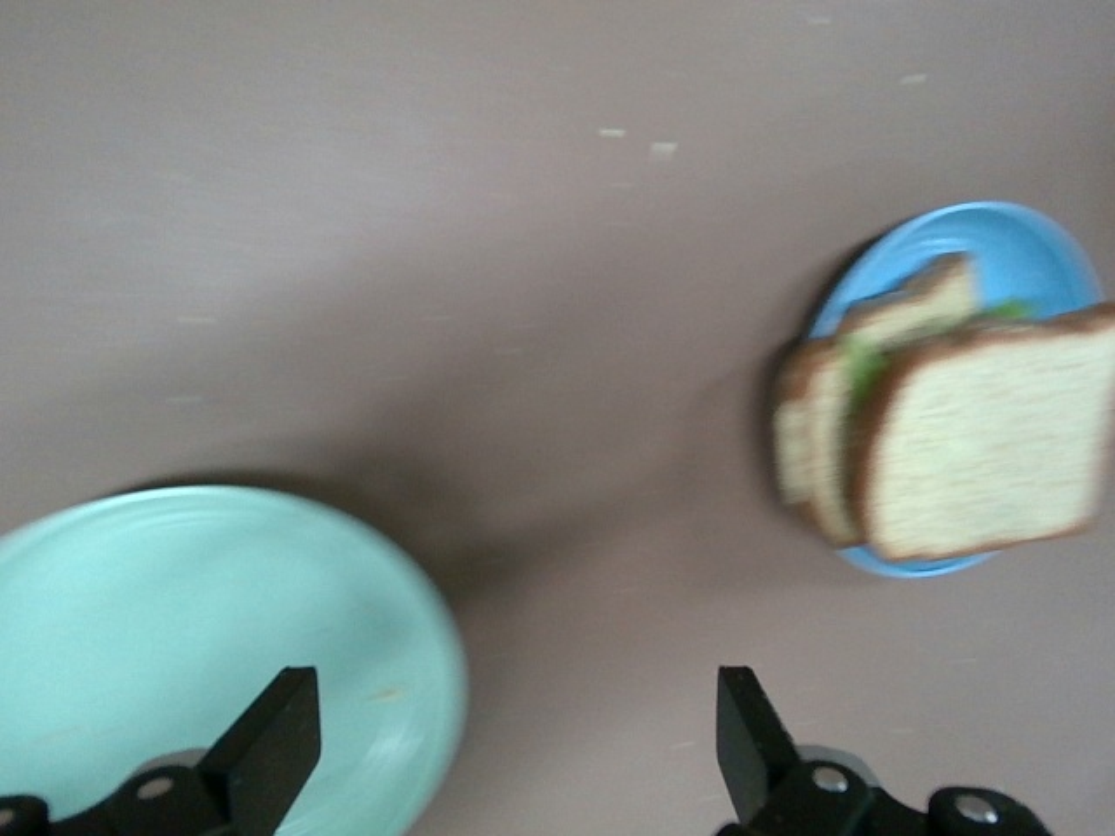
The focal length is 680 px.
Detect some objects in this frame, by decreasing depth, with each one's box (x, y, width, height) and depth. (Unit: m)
blue plate: [808, 202, 295, 376], 0.362 m
sandwich: [774, 254, 341, 307], 0.291 m
blue plate: [0, 486, 465, 350], 0.271 m

